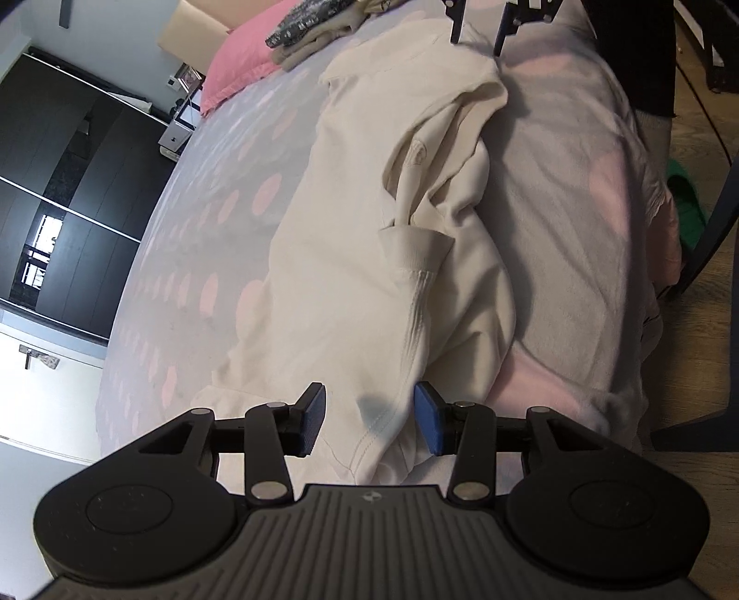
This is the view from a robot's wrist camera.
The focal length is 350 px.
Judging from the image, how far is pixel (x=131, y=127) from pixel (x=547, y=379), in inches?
114.0 inches.
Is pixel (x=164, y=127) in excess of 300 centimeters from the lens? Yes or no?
No.
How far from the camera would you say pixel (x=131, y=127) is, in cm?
184.9 centimeters.
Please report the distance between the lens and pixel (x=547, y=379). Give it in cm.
15.7 centimeters.
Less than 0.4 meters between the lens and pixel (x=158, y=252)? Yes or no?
No.
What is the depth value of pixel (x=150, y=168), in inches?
80.2 inches.
